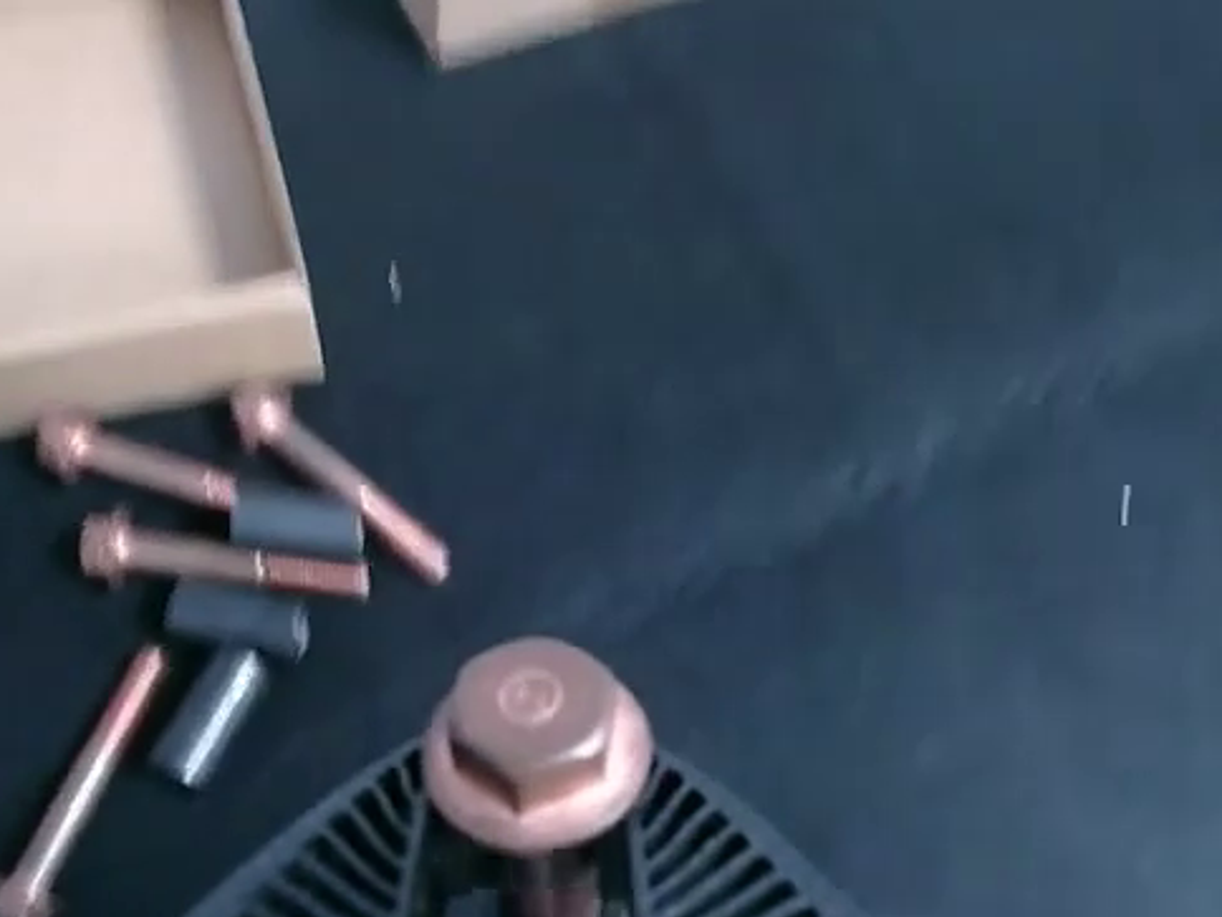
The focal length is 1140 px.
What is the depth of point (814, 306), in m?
0.375
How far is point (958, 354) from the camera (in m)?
0.377
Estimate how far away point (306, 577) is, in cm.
29.9
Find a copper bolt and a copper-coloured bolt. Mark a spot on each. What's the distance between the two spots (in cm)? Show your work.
Copper bolt: at (266, 423), depth ≈ 31.3 cm
Copper-coloured bolt: at (114, 549), depth ≈ 29.6 cm
Gap across the image ≈ 4.9 cm
Depth gap = 31.3 - 29.6 = 1.7 cm
Total distance = sqrt(gap across the image^2 + depth gap^2) = sqrt(4.9^2 + 1.7^2) = 5.2 cm
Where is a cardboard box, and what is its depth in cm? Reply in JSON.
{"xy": [64, 233], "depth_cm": 32.4}
